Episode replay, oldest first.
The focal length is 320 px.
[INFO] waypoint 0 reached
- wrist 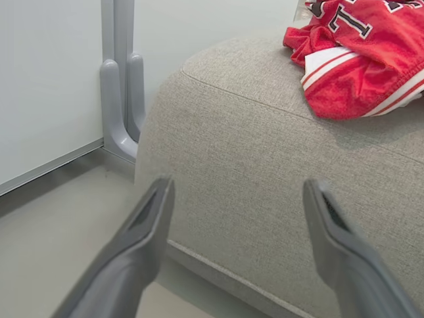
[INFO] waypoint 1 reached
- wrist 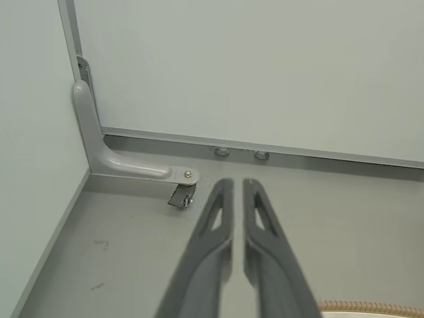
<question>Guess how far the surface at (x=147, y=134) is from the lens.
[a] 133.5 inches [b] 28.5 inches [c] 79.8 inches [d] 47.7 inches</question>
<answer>[b]</answer>
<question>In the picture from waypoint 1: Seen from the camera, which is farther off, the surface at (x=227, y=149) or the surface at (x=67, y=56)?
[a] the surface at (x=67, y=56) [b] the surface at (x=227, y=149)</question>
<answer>[b]</answer>
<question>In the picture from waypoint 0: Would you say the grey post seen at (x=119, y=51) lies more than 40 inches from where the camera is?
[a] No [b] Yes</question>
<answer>[a]</answer>
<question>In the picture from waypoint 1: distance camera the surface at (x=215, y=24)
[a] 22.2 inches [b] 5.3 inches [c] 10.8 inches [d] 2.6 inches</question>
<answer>[a]</answer>
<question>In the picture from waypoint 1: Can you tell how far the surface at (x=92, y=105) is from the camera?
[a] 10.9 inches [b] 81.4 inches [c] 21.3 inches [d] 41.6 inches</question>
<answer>[c]</answer>
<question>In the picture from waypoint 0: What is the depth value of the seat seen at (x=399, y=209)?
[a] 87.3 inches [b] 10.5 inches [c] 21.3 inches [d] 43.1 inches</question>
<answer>[b]</answer>
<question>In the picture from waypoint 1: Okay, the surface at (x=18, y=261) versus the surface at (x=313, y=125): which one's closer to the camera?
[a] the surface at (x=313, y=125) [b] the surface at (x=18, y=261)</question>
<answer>[b]</answer>
